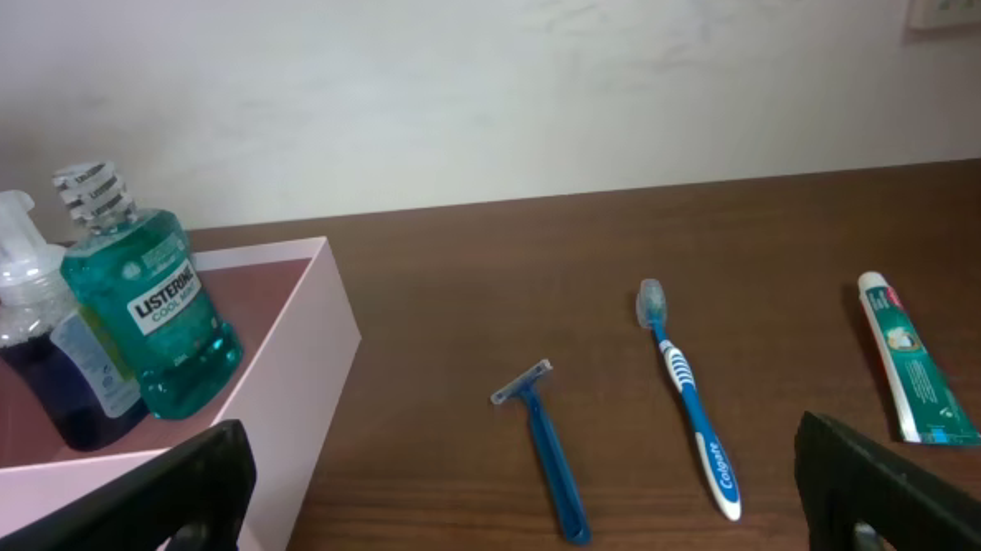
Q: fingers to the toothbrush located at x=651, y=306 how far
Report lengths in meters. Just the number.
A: 0.308
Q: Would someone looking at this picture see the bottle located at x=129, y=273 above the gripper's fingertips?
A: yes
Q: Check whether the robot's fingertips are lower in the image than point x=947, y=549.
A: no
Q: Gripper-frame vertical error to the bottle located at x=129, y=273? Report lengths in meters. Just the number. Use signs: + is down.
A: 0.075
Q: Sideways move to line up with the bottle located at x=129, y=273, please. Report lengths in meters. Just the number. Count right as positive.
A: -0.233
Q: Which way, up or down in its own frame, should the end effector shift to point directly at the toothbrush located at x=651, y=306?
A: down
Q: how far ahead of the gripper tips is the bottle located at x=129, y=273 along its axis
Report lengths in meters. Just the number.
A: 0.216
